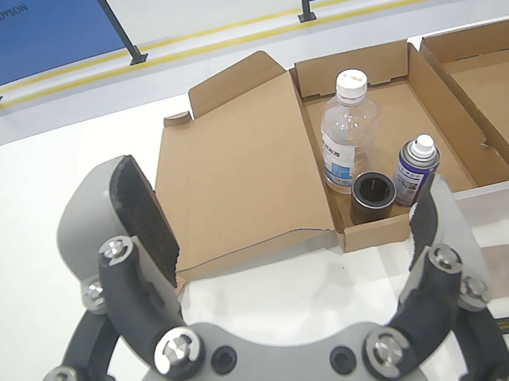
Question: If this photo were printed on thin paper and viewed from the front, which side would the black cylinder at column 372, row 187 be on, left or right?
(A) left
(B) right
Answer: B

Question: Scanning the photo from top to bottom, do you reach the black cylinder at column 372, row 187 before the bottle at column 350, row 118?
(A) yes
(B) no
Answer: B

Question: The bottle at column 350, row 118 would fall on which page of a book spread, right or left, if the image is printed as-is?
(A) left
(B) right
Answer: B

